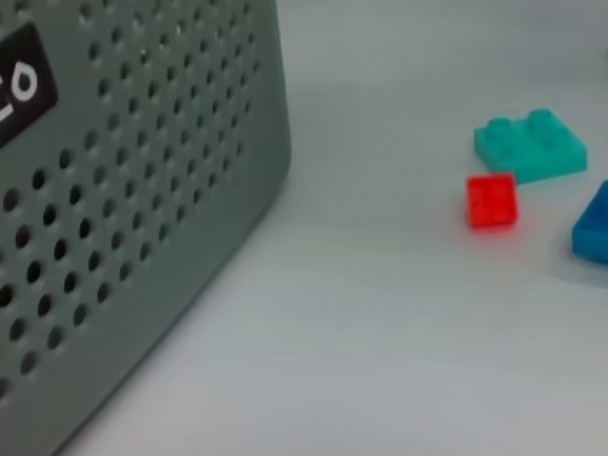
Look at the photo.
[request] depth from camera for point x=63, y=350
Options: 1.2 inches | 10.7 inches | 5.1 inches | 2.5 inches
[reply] 10.7 inches
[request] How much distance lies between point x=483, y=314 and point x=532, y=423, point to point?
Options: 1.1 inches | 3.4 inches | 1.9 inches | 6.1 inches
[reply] 1.9 inches
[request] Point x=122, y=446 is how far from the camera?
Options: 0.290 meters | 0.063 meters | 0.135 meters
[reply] 0.290 meters
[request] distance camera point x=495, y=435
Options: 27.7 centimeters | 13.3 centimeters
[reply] 27.7 centimeters
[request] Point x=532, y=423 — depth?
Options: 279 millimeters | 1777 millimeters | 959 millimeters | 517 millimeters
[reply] 279 millimeters
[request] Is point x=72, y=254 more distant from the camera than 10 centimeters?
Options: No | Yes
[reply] Yes
